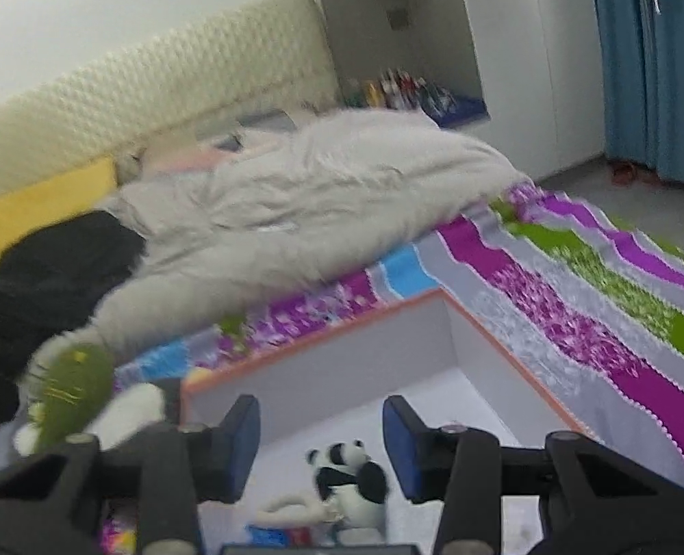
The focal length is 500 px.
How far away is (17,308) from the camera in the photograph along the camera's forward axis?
75.3 cm

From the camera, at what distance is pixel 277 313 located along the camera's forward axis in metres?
0.793

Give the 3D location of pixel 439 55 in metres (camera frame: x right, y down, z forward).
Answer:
(0.425, -0.950, 2.002)

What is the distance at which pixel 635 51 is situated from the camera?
1858 millimetres

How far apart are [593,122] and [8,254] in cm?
240.0

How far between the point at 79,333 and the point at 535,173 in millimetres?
1993

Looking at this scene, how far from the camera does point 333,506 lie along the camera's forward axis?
420 mm

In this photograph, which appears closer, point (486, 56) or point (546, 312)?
point (546, 312)

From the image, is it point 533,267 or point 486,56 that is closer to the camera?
point 533,267

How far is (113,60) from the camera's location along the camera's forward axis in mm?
1715

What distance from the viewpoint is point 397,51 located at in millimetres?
2114

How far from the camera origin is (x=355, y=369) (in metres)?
0.575

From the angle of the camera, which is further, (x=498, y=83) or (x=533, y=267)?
(x=498, y=83)

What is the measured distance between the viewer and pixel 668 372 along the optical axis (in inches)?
19.14

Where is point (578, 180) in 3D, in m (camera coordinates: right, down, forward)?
(1.152, -0.472, 2.249)

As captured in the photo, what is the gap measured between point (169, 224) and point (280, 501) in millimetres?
834

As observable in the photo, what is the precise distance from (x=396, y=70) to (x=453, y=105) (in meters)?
0.389
